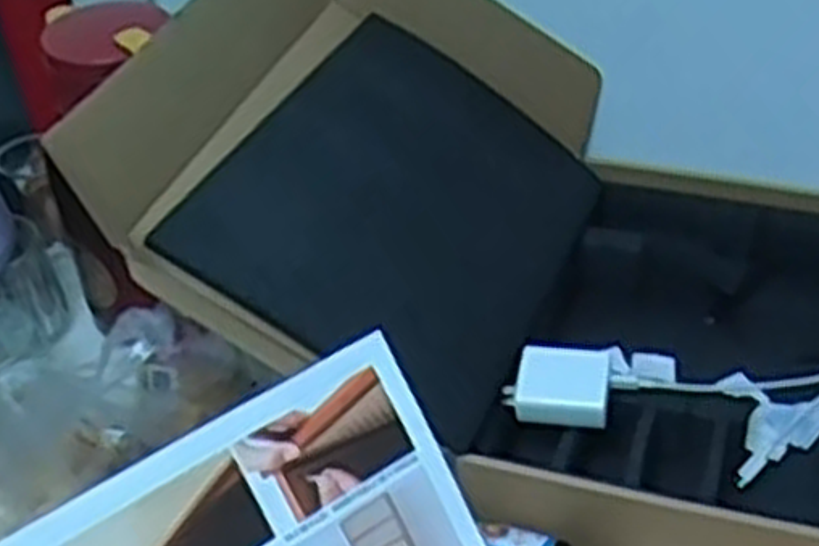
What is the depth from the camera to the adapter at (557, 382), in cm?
80.7
